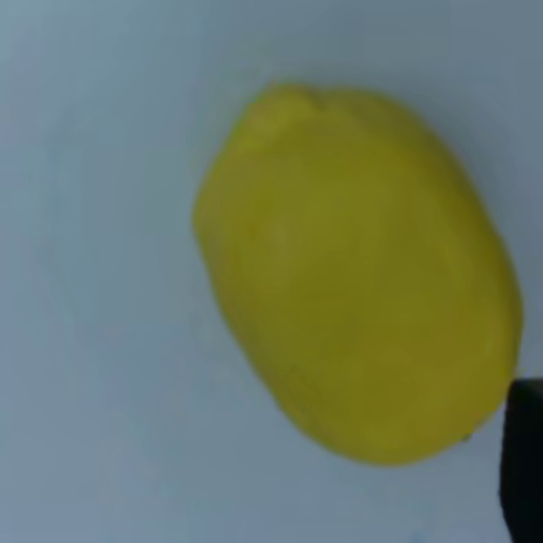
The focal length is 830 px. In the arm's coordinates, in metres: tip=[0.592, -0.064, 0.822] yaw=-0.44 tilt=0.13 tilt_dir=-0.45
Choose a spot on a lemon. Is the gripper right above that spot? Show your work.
Lemon: at (360, 281)
Spot straight below the gripper: (151, 200)
Offset right in the picture ≈ 0.034 m
Offset up in the picture ≈ 0.002 m
Picture right, in the arm's axes = (cos(yaw), sin(yaw)) = (cos(-0.44), sin(-0.44)) = (0.905, -0.426)
Picture up, in the arm's axes = (-sin(yaw), cos(yaw)) = (0.426, 0.905)
Move = offset right · picture right + offset up · picture up = 0.034 · (0.905, -0.426) + 0.002 · (0.426, 0.905) = (0.032, -0.013) m
New position = tip + move = (0.592, -0.064) + (0.032, -0.013) = (0.624, -0.077) m
Distance to move = √(0.032² + (-0.013)²) = 0.035 m
Lined up (within 0.02 m)? 0.035 ≥ 0.02, so no
